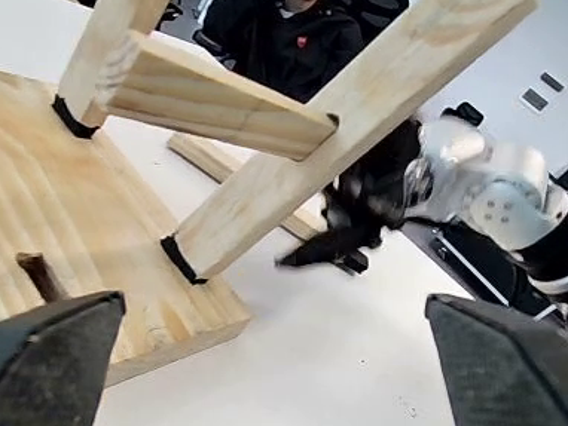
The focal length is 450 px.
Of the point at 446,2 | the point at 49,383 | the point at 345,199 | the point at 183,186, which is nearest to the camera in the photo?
the point at 49,383

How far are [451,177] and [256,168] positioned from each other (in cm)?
15.1

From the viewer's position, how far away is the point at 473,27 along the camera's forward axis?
216 mm

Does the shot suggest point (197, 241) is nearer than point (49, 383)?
No

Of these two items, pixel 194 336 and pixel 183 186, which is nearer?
pixel 194 336

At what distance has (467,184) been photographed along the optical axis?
0.339m

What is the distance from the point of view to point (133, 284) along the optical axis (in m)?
0.235

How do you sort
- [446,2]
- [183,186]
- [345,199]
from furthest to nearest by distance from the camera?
1. [183,186]
2. [345,199]
3. [446,2]

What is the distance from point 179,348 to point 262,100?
13.4 centimetres

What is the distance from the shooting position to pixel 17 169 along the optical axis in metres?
0.243

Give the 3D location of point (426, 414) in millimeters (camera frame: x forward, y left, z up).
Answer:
(371, -120, -172)

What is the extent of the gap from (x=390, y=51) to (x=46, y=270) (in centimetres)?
20.0

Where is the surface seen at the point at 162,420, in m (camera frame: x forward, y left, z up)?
(0.209, 0.060, -0.103)

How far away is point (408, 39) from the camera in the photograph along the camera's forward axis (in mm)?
234

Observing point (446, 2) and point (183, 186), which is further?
point (183, 186)

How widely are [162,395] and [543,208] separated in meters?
0.297

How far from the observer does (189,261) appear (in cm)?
27.1

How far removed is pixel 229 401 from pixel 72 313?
19.4 centimetres

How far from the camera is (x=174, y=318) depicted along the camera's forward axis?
0.236 m

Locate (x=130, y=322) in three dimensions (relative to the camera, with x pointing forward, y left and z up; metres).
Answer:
(0.215, 0.076, -0.055)

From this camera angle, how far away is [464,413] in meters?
0.080

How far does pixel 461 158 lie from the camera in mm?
329
